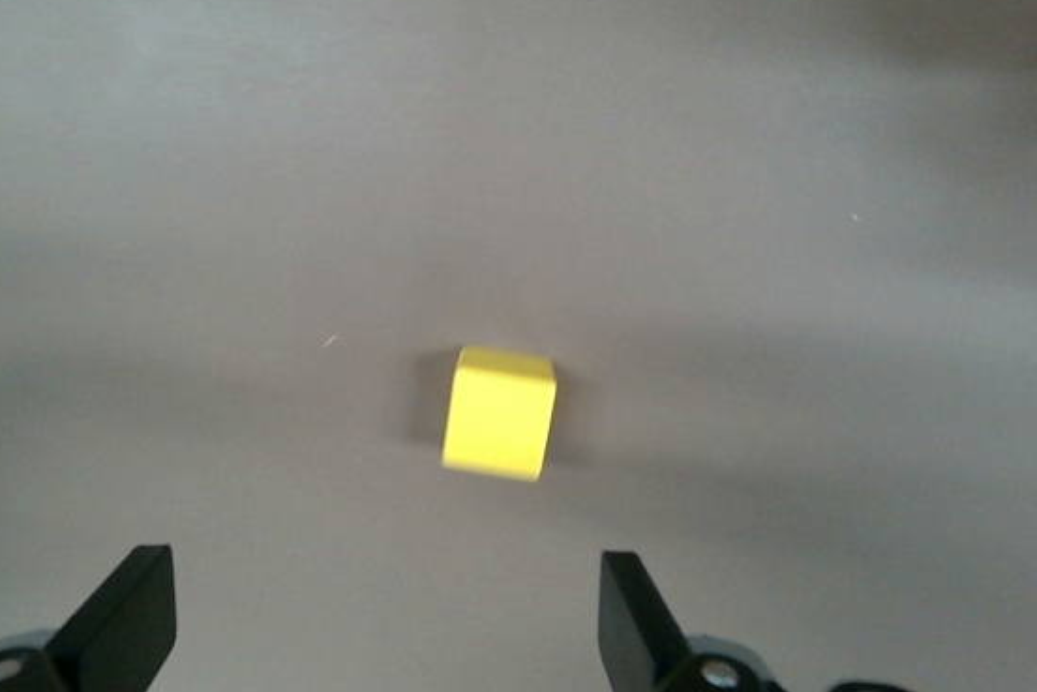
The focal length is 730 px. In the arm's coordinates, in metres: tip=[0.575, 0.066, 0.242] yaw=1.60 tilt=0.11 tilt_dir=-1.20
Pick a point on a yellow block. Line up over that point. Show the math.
Yellow block: pixel (501, 400)
Going straight down, the gripper lands at: (460, 355)
Gap right in the picture ~ 0.021 m
Gap up in the picture ~ -0.019 m
Picture right, in the arm's axes = (cos(yaw), sin(yaw)) = (cos(1.60), sin(1.60)) = (-0.029, 1.000)
Picture up, in the arm's axes = (-sin(yaw), cos(yaw)) = (-1.000, -0.029)
Move = gap right * picture right + gap up * picture up = 0.021 * (-0.029, 1.000) + (-0.019) * (-1.000, -0.029) = (0.018, 0.022) m
New position = tip + move = (0.575, 0.066) + (0.018, 0.022) = (0.593, 0.088) m
Length of the move = sqrt(0.018**2 + 0.022**2) = 0.028 m
Lined up to begin with (within 0.02 m)? 0.028 >= 0.02, so no
